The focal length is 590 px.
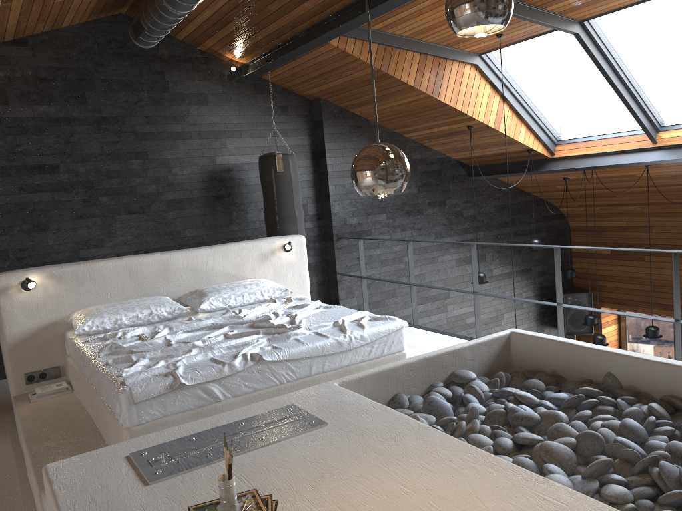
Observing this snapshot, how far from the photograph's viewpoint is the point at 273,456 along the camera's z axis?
2.13 metres

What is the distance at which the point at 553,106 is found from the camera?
696 cm

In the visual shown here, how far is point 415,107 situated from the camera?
6.78 m

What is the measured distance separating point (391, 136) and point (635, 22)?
318cm

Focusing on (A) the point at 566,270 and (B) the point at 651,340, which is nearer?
(A) the point at 566,270

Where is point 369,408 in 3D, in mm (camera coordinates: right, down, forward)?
(120, 651, 2496)

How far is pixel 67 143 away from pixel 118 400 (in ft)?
12.3

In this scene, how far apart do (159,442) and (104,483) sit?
329mm

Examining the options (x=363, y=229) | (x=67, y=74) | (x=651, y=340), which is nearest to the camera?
(x=67, y=74)

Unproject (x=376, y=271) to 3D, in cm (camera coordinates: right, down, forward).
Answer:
(47, 23, 776)

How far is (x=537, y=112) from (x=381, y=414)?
18.9 feet

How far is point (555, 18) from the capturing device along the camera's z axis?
5378 millimetres

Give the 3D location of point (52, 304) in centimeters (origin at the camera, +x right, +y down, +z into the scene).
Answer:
(-219, 38, 449)

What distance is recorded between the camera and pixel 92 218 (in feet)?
19.6

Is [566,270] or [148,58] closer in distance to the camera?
[148,58]

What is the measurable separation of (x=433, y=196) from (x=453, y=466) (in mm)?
6537

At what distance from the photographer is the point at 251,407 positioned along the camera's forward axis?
104 inches

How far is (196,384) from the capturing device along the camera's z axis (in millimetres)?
3088

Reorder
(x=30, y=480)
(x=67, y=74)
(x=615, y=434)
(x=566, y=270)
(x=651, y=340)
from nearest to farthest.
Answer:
(x=615, y=434)
(x=30, y=480)
(x=67, y=74)
(x=566, y=270)
(x=651, y=340)

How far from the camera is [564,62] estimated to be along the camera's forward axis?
247 inches

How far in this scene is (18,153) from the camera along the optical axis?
5.59m

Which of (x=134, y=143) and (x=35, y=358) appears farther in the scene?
(x=134, y=143)

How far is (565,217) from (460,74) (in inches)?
167
